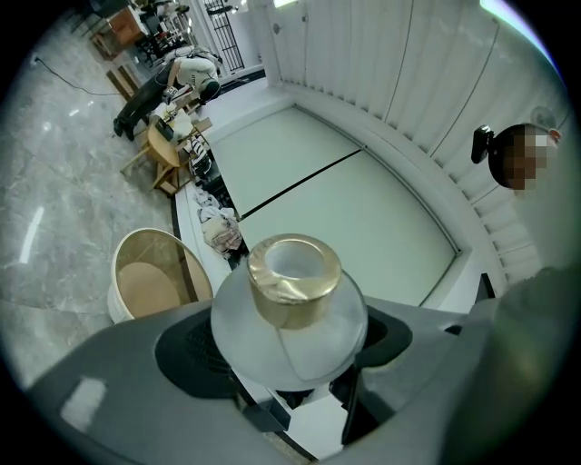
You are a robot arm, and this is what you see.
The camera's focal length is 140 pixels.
<question>Tell me the distance from the viewpoint to the spot at (339, 204). Tell me briefly.</question>
<answer>About 1.36 m.</answer>
<question>Work out how far the spot at (286, 223) is from the spot at (370, 222). Tell me briefly.</question>
<answer>roughly 0.85 m</answer>
<question>Estimate the distance that separates the spot at (339, 204) and the spot at (336, 163). Tell me briefly.</question>
<answer>approx 0.61 m</answer>
<question>Tell me how far into the scene the spot at (286, 223) sits, measured from the camera. Tell me briefly.</question>
<answer>Around 1.37 m.</answer>
<question>Does the spot at (336, 163) sit beyond the 3 m mark from the camera?</question>
<answer>nope</answer>
<question>Figure out the depth difference between the spot at (236, 121) and the closer spot at (370, 222)
Tell me briefly.</question>
<answer>0.78 m more distance.</answer>
<question>What is the depth separation between the spot at (398, 133) and the spot at (223, 147), the farther of the two? Tell me briefly.</question>
<answer>About 0.80 m.</answer>
<question>Any idea how far the spot at (398, 133) is from the spot at (236, 121)? Answer in a sentence.</question>
<answer>It comes to 2.57 m.</answer>
